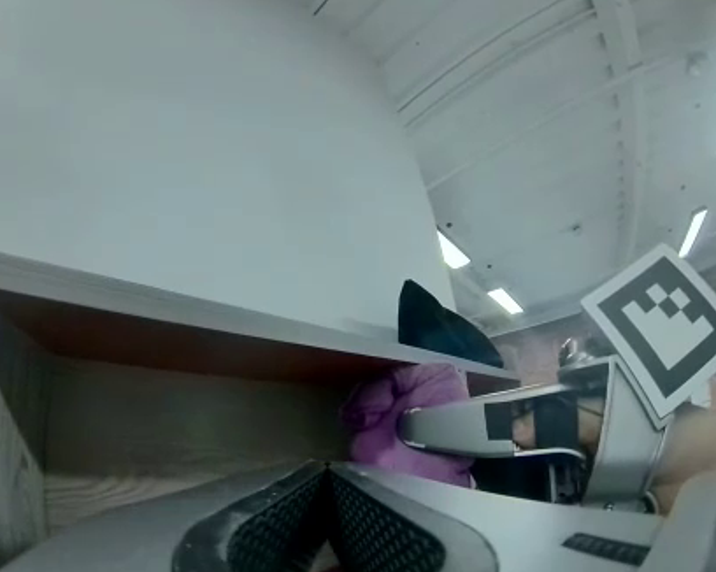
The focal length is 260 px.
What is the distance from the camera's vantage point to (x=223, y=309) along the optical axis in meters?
0.095

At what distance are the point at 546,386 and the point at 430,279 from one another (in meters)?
0.471

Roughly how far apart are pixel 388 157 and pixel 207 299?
24.95 inches

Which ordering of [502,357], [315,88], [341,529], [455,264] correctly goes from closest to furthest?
1. [341,529]
2. [502,357]
3. [315,88]
4. [455,264]

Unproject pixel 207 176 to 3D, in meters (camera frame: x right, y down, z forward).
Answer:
(-0.168, -0.132, 0.270)

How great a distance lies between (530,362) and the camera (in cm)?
446.0

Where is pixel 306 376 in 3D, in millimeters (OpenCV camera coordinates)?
(-43, 76, 210)

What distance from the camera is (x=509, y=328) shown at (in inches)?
191.54

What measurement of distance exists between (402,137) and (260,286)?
84.2 centimetres

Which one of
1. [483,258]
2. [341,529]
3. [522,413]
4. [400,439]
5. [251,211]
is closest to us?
[341,529]

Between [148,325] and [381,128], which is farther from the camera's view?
[381,128]

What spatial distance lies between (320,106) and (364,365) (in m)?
0.598

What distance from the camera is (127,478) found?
11.5 cm

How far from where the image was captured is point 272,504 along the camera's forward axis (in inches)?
2.28

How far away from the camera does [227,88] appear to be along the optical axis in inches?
14.05

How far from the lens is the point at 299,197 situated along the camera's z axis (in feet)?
1.206

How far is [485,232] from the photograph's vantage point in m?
2.739

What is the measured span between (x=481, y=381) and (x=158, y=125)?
508mm

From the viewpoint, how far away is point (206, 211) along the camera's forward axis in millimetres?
253

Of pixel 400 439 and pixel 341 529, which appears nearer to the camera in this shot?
pixel 341 529

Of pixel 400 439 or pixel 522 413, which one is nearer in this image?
pixel 522 413

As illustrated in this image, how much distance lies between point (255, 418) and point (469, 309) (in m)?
4.765

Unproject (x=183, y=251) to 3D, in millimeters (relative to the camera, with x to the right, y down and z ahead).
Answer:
(-162, -37, 219)
